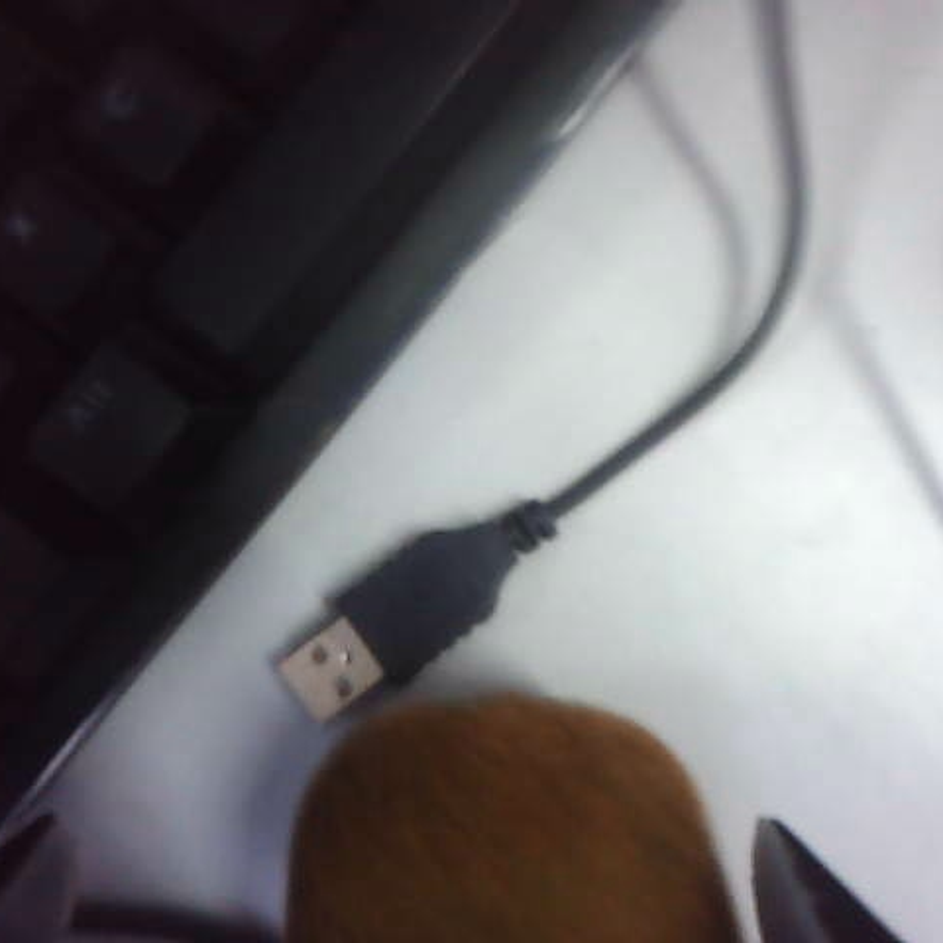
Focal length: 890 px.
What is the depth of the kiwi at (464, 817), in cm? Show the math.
Real size: about 5.2 cm
Edges: (299, 817), (706, 817)
Size in the image = 706 - 299 = 407 px
Depth = focal length * real size / size in the image = 890 * 5.2 / 407 = 11.4 cm
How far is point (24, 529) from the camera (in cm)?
10.8
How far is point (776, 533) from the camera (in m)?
0.137
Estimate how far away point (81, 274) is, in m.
0.105
